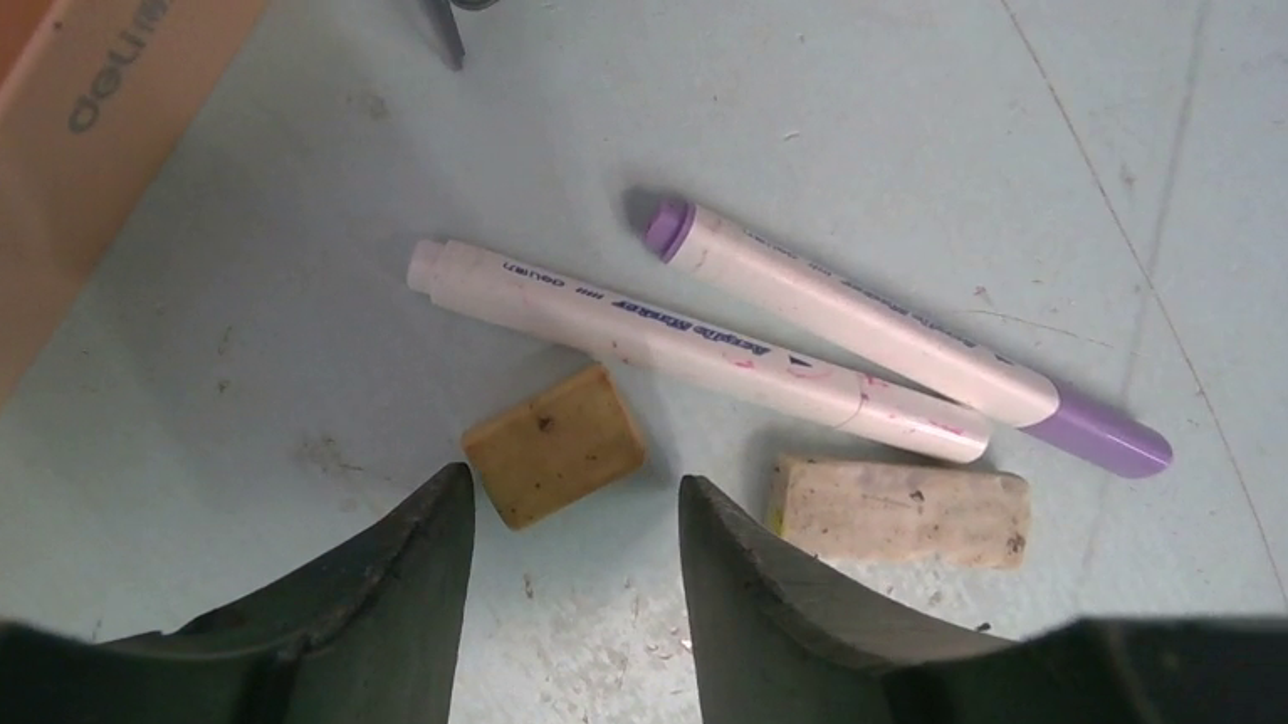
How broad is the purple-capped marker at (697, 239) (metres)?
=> 0.012 m
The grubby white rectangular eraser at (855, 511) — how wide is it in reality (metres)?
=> 0.020 m
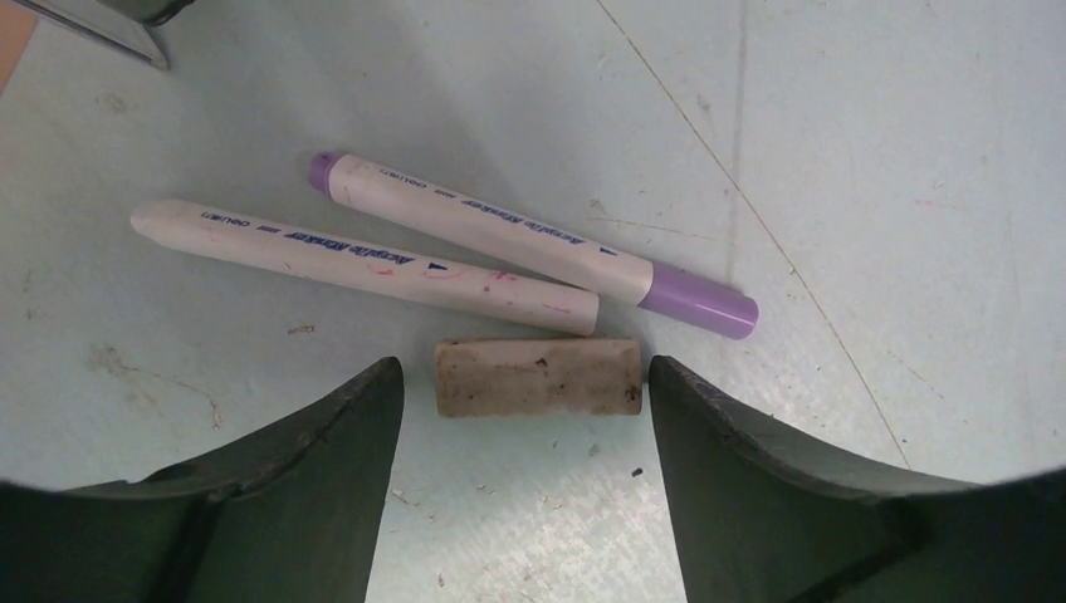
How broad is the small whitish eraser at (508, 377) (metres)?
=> 0.019 m
